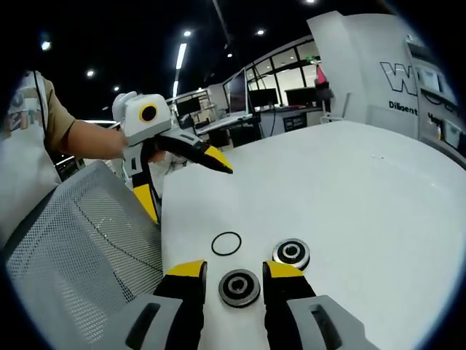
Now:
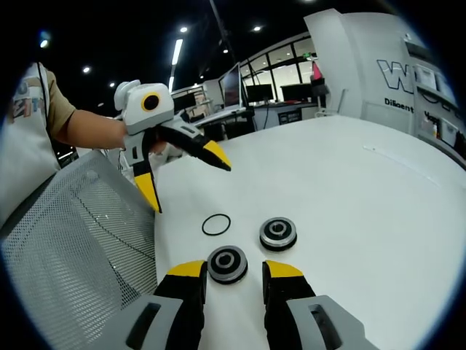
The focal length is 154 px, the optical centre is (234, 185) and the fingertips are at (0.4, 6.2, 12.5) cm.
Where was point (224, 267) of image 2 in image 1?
[237, 292]
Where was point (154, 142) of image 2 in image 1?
[154, 152]
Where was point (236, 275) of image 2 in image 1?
[249, 300]
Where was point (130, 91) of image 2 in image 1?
[127, 103]
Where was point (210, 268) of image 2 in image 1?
[222, 292]
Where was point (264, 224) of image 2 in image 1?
[277, 245]
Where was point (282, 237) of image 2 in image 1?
[296, 260]
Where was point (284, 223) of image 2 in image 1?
[297, 245]
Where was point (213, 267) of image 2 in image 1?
[225, 291]
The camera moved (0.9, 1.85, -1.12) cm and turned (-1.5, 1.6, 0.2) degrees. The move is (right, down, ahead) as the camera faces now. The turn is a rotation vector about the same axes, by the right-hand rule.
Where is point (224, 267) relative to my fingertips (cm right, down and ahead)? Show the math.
Same point in image 1: (237, 292)
Lens distortion: too large to triangulate
Depth by eye ≈ 13.4 cm
Right of the camera ≈ -1.0 cm
Down from the camera ≈ 7.9 cm
Offset = (right, down, depth) − fingertips = (-1.0, 7.9, 13.4) − (0.4, 6.2, 12.5) = (-1.4, 1.7, 0.9) cm
Is that point where the fingertips would close? maybe
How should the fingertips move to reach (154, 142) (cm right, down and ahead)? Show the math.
Same point in image 1: (154, 152)
Lens distortion: too large to triangulate
Depth by eye ≈ 22.4 cm
Right of the camera ≈ -13.3 cm
Down from the camera ≈ -7.0 cm
Offset = (right, down, depth) − fingertips = (-13.3, -7.0, 22.4) − (0.4, 6.2, 12.5) = (-13.7, -13.2, 9.9) cm
Is that point where the fingertips would close? no
